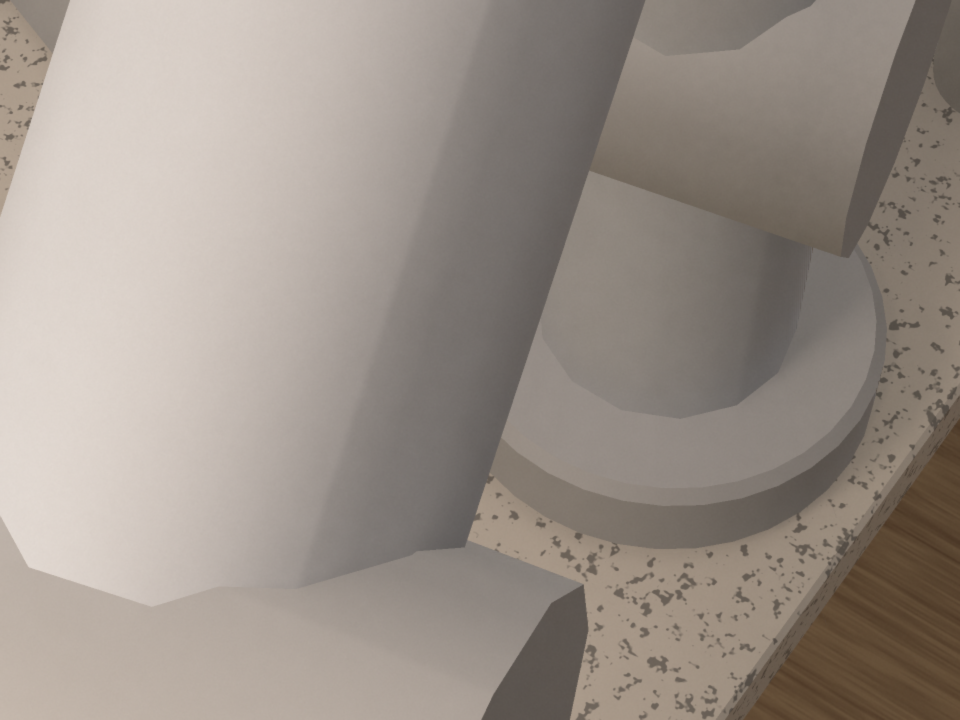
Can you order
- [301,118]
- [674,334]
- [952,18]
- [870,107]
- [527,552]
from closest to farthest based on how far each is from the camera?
[301,118], [870,107], [674,334], [527,552], [952,18]

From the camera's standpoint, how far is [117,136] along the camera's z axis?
363 millimetres

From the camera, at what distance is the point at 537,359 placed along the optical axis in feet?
2.681

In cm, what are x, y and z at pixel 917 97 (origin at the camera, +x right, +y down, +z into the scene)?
(12.8, -7.7, 74.2)

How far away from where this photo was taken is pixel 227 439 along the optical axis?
356mm

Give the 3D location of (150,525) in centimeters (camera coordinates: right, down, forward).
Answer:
(-4.6, 2.3, 35.6)

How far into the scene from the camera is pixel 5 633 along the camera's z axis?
13.91 inches

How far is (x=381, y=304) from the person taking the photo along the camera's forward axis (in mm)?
359

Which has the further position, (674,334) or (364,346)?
(674,334)

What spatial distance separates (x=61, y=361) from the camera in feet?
1.188

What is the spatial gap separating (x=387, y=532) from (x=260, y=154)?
0.191ft

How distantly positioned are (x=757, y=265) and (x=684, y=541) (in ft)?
0.357

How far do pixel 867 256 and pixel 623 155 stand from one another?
22.2 cm

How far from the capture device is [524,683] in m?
0.372

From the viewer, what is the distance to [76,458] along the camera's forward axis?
0.359 meters

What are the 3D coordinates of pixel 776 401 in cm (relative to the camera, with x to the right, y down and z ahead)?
(9.4, 1.3, 80.9)

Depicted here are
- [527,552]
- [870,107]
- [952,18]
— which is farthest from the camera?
[952,18]

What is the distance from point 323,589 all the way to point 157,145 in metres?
0.067

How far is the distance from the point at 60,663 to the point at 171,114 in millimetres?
78

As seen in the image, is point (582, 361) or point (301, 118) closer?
point (301, 118)

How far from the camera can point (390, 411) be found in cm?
36.4

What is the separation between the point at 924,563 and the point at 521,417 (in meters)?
1.091

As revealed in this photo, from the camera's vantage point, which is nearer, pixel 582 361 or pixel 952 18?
pixel 582 361
